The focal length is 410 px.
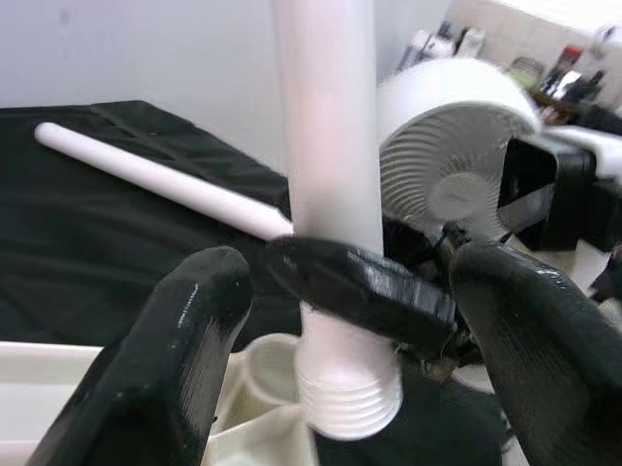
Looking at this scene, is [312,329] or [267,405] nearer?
[312,329]

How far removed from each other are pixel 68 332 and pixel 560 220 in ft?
1.000

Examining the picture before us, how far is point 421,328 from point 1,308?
0.304 metres

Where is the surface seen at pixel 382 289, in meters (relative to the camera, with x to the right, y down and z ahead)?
(0.021, 0.016, 0.116)

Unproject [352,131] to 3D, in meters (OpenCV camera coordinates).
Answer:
(0.012, -0.030, 0.120)

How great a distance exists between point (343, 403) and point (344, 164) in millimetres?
83

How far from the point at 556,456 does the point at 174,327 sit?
6.6 centimetres

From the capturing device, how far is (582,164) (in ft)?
0.435

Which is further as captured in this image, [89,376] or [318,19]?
[318,19]

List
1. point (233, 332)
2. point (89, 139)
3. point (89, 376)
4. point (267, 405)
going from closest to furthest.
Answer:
1. point (89, 376)
2. point (233, 332)
3. point (267, 405)
4. point (89, 139)

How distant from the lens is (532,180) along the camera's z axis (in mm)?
144

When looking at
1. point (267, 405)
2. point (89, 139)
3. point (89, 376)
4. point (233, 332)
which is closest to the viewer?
point (89, 376)

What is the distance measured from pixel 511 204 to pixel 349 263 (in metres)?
0.079

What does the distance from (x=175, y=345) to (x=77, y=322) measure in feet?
0.922

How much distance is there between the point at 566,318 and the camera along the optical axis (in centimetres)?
6.3

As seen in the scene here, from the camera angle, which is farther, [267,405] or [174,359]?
[267,405]

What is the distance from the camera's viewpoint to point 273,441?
0.786ft

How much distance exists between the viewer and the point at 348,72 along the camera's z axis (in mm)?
114

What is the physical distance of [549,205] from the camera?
0.451 ft

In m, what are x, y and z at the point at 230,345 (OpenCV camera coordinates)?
(-0.017, 0.024, 0.087)

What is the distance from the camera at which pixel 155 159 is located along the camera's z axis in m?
0.547

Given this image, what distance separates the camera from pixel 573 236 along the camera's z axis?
0.463 feet

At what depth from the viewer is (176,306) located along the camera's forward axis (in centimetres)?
6.8
